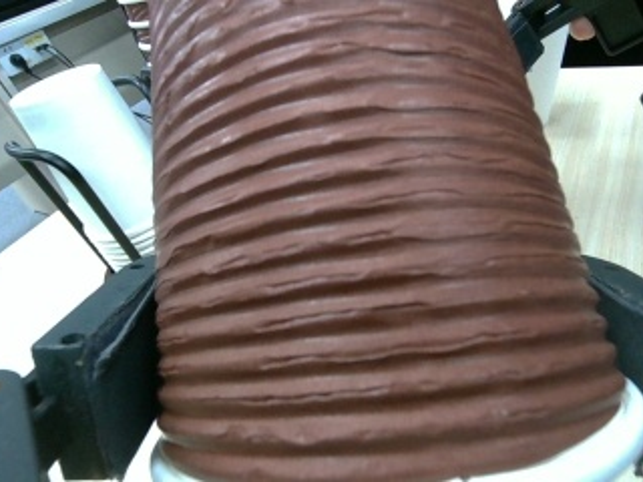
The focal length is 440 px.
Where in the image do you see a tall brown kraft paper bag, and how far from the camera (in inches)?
I can't find the tall brown kraft paper bag in this picture.
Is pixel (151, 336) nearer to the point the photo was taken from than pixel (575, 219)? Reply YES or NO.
YES
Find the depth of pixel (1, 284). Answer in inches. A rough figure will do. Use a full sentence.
In camera coordinates, pixel (1, 284) has a depth of 15 inches.
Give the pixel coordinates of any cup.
(356, 250)
